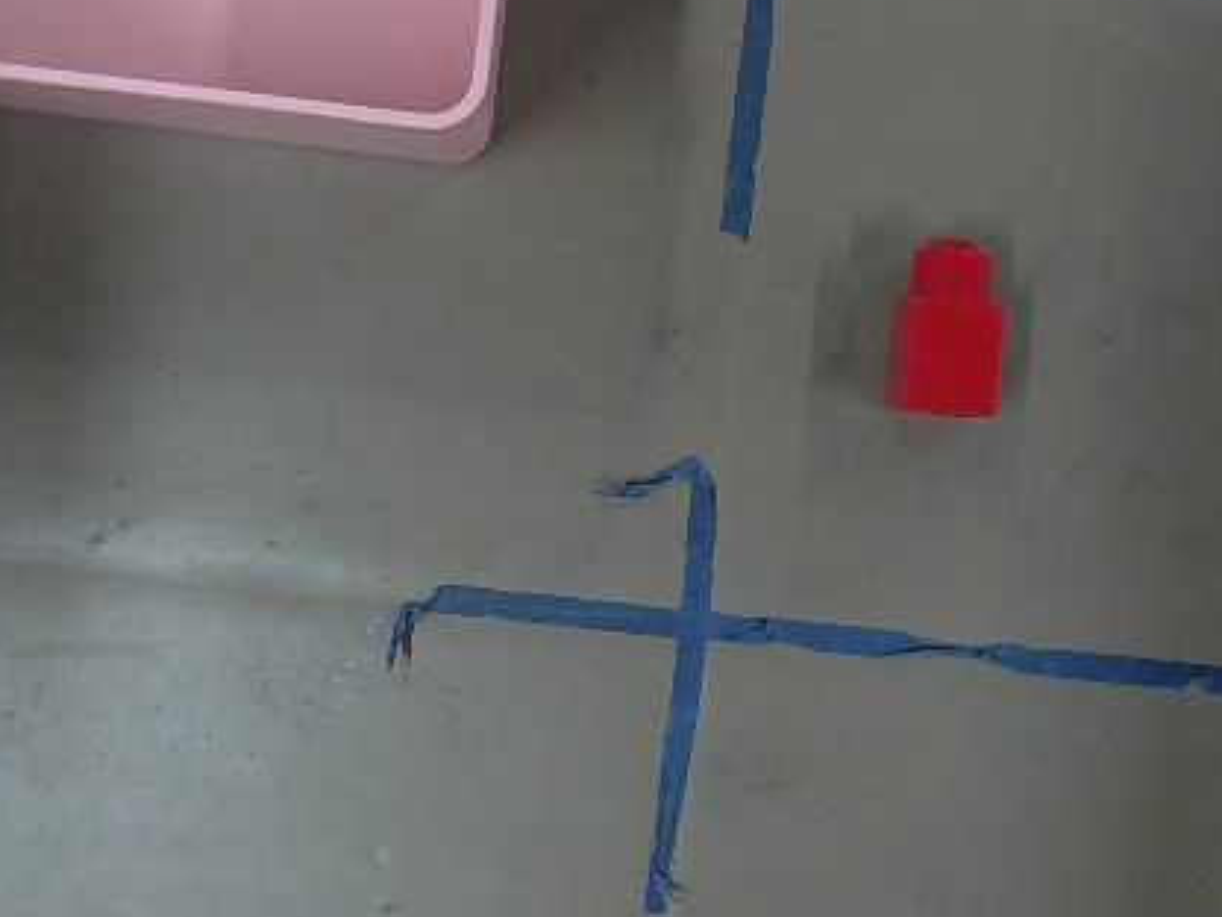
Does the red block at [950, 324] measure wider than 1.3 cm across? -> yep
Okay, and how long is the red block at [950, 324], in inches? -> roughly 2.3 in
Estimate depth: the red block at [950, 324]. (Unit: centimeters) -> roughly 44.0 cm
